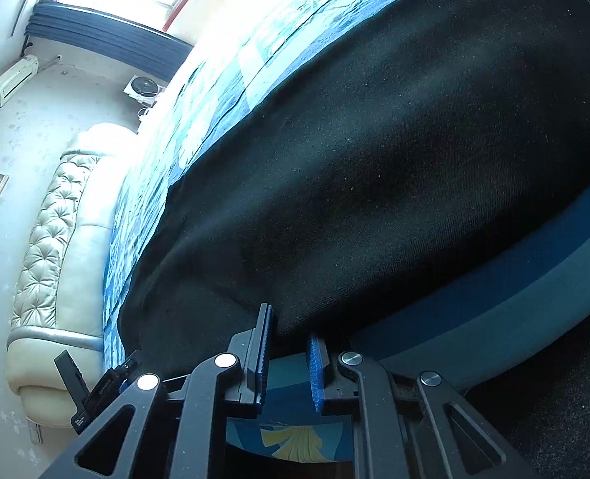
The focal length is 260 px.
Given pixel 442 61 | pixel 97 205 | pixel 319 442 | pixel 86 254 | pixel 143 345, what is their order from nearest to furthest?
pixel 442 61
pixel 319 442
pixel 143 345
pixel 86 254
pixel 97 205

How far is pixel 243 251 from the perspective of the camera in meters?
0.159

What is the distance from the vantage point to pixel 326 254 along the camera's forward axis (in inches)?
4.60

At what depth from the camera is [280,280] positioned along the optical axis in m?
0.134

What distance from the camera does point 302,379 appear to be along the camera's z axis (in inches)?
4.63

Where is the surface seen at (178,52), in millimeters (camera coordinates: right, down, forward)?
(-1302, -2142, 2107)

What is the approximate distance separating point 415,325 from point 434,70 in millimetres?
124

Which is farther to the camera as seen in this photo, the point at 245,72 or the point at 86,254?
the point at 86,254

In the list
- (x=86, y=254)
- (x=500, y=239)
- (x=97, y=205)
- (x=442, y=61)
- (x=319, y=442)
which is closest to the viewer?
(x=500, y=239)

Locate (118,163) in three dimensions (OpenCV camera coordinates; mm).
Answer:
(-1192, -531, 1384)

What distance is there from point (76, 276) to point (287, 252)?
133.3cm

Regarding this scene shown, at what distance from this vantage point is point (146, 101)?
206.3cm

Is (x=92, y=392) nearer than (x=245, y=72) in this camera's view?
Yes

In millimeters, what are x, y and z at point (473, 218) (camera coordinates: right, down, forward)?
(63, -8, 75)

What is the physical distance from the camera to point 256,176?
0.176 meters

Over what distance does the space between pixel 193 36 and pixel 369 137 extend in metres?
3.272

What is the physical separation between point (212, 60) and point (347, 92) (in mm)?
599

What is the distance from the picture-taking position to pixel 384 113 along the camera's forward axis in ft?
0.362

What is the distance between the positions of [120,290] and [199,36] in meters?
2.975

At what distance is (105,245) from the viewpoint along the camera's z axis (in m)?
1.089

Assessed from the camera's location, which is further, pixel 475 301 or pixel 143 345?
pixel 143 345

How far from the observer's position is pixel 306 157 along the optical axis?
14.0 centimetres

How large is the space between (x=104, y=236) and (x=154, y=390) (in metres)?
1.443
